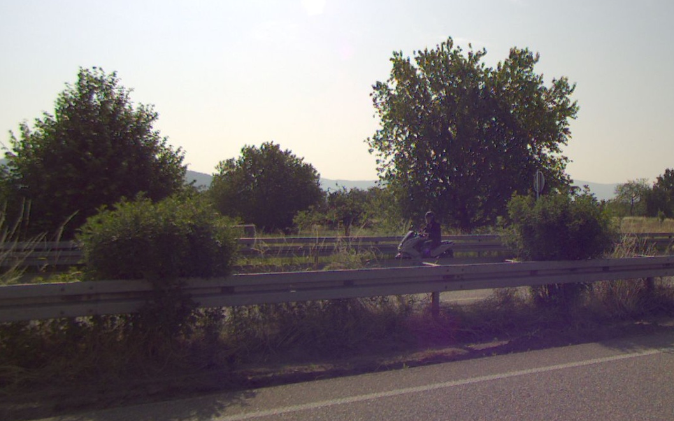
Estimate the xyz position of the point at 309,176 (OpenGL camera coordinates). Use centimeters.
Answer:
(-271, 354, -6780)

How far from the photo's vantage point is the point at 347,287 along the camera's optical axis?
6.92 meters

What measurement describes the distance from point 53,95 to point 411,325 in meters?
14.8

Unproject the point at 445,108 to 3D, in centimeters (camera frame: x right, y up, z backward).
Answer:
(562, 504, -3188)

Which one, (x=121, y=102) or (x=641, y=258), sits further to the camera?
(x=121, y=102)

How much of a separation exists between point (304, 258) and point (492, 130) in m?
24.0

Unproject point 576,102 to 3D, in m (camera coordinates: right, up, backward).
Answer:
(12.96, 5.63, -32.71)

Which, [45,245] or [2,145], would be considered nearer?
[45,245]

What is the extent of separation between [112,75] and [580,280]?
15459 millimetres

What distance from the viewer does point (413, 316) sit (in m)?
7.48

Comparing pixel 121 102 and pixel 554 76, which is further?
pixel 554 76

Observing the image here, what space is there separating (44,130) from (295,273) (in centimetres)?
1267

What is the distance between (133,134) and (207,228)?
12232 mm

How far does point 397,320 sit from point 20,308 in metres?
3.86

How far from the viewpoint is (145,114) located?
1957cm

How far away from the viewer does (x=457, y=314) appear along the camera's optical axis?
7.59m

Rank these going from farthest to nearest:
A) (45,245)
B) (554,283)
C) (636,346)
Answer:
(45,245) → (554,283) → (636,346)

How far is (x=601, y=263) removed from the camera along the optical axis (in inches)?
334

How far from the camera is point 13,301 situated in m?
5.61

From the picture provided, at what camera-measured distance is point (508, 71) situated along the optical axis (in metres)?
31.5

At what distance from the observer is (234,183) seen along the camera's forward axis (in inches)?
2574

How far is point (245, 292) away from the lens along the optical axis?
21.1 ft

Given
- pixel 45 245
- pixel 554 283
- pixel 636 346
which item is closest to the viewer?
pixel 636 346
